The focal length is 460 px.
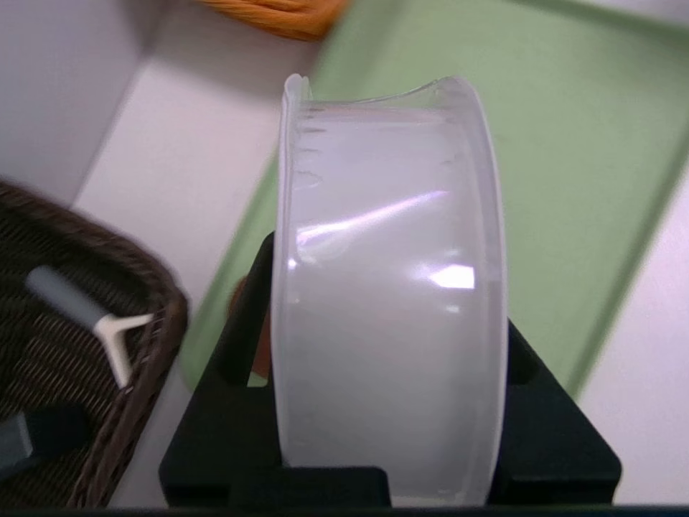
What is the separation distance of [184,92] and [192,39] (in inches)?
2.02

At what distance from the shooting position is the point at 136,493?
356 mm

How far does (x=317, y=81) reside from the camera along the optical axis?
0.370 meters

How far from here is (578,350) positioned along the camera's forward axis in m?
0.316

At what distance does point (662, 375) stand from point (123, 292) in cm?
39.5

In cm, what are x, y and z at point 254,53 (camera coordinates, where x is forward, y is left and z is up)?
(39.5, 7.9, 17.8)

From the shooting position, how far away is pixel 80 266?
0.382 metres

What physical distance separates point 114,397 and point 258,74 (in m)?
0.292

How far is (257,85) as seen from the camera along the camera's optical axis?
0.389 metres

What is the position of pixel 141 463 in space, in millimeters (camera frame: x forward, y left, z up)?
(358, 162, -164)

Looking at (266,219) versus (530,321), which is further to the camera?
(266,219)

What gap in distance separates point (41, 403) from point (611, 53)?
517 millimetres

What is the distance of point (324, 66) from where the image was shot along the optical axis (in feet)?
1.214

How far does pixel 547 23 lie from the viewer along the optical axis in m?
0.347

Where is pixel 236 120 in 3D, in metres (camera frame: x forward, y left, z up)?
(0.387, 0.092, 0.117)

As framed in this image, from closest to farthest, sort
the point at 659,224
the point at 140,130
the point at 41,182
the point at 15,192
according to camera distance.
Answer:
the point at 15,192
the point at 659,224
the point at 41,182
the point at 140,130

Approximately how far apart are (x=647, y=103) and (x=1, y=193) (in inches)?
17.52

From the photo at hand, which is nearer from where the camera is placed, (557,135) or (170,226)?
(557,135)

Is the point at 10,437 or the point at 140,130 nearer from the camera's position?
the point at 10,437

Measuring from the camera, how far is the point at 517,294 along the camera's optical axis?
326 mm

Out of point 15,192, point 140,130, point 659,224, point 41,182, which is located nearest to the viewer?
point 15,192

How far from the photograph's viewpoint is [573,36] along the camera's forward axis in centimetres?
34.3

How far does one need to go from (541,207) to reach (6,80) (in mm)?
385
